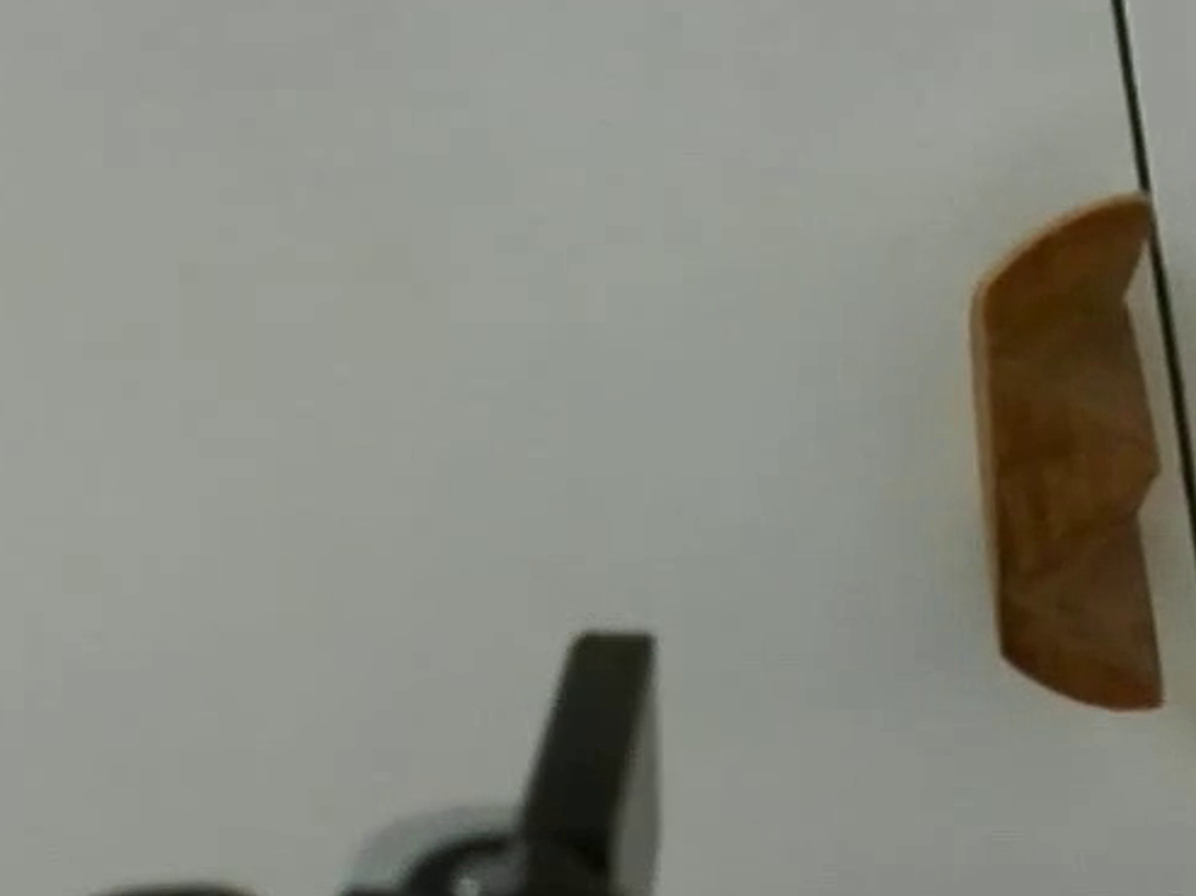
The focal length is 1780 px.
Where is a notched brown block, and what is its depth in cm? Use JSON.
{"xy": [1061, 403], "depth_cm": 24.0}
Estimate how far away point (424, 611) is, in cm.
27.6
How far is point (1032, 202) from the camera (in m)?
0.253
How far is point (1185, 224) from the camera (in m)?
0.255
